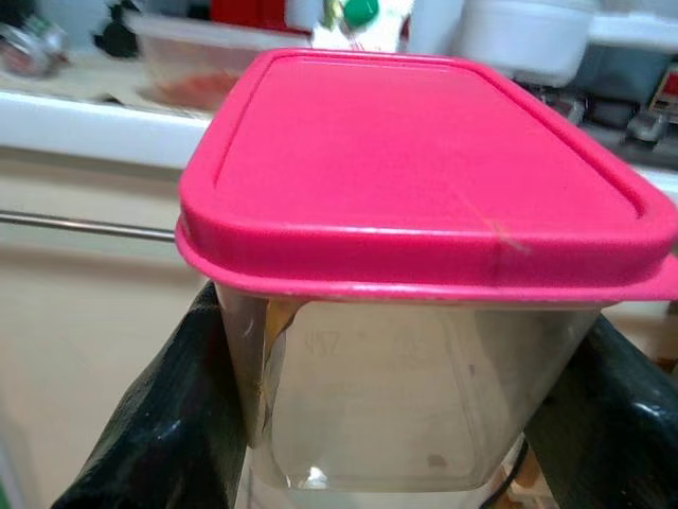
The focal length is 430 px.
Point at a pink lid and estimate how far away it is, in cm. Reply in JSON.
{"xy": [350, 175], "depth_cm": 6.2}
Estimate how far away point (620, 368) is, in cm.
6.2
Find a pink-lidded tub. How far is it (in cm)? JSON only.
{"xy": [413, 239], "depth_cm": 5.1}
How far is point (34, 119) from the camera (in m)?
0.302
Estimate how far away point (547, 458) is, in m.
0.075
